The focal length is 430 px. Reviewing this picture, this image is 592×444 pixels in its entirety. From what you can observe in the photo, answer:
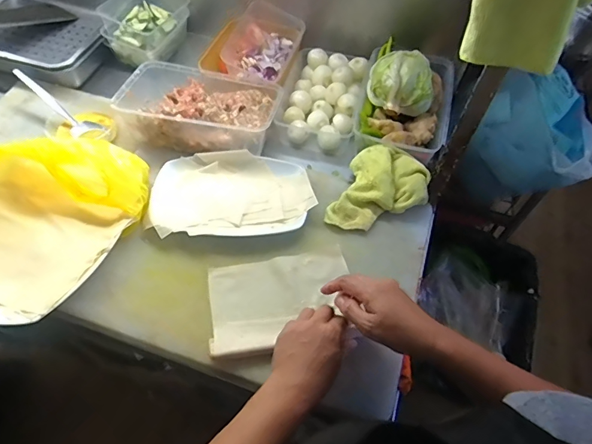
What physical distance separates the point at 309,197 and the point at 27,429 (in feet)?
3.672

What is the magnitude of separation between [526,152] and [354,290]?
609 mm

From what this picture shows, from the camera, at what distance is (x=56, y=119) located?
2.540 ft

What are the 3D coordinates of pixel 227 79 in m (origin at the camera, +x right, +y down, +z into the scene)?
(-0.126, -0.263, 0.791)

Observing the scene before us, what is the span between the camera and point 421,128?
0.766 m

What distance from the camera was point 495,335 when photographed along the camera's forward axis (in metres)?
1.048

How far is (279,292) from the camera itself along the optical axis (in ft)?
2.021

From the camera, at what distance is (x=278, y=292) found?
0.616 m

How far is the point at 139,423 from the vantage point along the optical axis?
54.86 inches

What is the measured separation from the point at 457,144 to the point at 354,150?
19.9 centimetres

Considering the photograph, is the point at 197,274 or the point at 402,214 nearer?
the point at 197,274

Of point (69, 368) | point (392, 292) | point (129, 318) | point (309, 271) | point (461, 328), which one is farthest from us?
point (69, 368)

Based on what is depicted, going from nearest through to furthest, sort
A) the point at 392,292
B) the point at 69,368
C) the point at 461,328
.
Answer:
the point at 392,292 → the point at 461,328 → the point at 69,368

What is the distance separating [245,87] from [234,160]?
0.159 metres

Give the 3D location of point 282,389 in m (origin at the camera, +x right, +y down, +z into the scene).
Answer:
(-0.014, 0.177, 0.450)

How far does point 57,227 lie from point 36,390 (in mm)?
875

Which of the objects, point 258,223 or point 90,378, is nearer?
point 258,223

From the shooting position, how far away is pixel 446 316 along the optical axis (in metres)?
1.030

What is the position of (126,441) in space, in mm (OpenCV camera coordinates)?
(-538, 700, 1360)

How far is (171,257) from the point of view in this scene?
0.635m

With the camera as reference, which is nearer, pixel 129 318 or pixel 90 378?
pixel 129 318

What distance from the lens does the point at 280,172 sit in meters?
0.716

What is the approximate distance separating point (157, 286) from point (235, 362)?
163 millimetres
